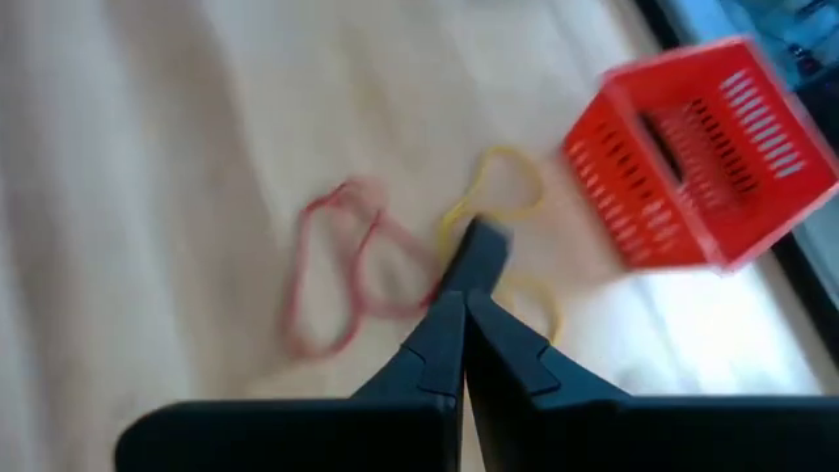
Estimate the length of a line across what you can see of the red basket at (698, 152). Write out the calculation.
Real span ≈ 11.2 cm
Edges: (644, 61), (756, 254)
Span in the image = √((756 − 644)² + (254 − 61)²) = 223 px
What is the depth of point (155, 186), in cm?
16.9
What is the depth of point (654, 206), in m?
0.211
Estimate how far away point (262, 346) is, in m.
0.164
